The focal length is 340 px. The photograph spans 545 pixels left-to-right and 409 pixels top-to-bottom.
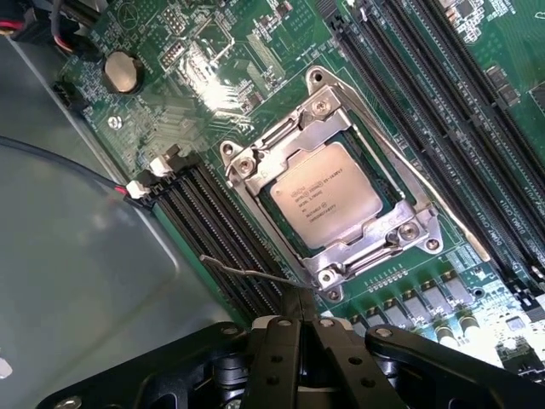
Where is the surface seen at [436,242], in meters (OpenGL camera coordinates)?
(0.077, -0.016, -0.157)

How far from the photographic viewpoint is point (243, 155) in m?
0.167

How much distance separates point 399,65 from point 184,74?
10.3 cm

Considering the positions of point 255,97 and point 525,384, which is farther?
point 255,97

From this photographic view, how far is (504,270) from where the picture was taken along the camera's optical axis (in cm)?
14.8

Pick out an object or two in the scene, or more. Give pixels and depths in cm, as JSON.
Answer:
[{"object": "cpu", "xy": [318, 198], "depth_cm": 15.9}, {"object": "thin retention lever", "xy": [246, 272], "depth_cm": 18.8}, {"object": "coin cell battery", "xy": [123, 70], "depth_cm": 17.3}]

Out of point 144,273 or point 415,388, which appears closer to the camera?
point 415,388

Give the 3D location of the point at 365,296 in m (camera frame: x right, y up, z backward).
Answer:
(0.049, -0.046, -0.174)

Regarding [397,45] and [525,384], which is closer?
[525,384]

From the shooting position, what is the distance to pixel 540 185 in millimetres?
137

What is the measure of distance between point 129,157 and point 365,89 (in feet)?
0.440

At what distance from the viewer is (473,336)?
15.9 centimetres

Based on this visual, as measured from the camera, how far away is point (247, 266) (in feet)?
0.615

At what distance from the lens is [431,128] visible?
5.59 inches

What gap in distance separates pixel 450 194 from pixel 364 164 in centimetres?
3.9

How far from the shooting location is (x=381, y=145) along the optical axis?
0.493 ft

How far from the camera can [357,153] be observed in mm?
152

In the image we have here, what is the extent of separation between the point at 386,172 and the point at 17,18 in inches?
7.01
